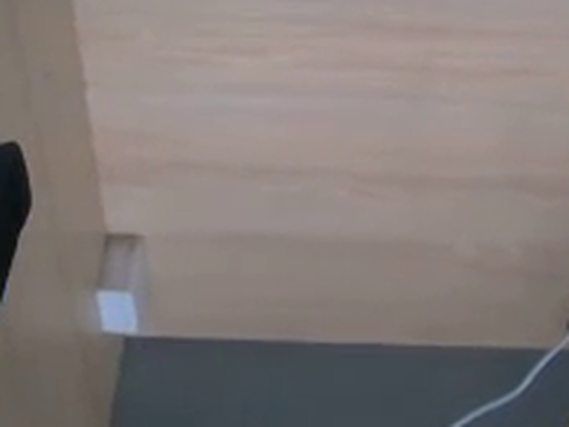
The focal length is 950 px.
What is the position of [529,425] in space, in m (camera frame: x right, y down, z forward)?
(0.308, 0.265, 1.210)

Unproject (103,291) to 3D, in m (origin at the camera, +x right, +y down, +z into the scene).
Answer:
(-0.195, 0.086, 1.080)

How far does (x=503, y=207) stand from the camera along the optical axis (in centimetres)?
108.3

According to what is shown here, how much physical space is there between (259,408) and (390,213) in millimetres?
309

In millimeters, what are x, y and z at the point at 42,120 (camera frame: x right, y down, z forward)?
(-193, -74, 798)

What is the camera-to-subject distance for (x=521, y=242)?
3.697 ft

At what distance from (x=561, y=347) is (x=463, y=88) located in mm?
475

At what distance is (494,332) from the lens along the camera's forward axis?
1.259m

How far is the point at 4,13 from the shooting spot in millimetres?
681

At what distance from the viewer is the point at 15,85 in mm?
715

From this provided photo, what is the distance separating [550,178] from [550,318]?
261mm

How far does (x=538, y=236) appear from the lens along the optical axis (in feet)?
3.666

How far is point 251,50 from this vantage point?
926 millimetres

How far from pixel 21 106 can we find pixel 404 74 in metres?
0.378

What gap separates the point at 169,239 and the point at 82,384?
19.3 cm

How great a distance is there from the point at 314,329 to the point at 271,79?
1.367 ft

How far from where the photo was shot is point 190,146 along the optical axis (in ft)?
3.334

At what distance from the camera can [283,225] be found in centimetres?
110.8
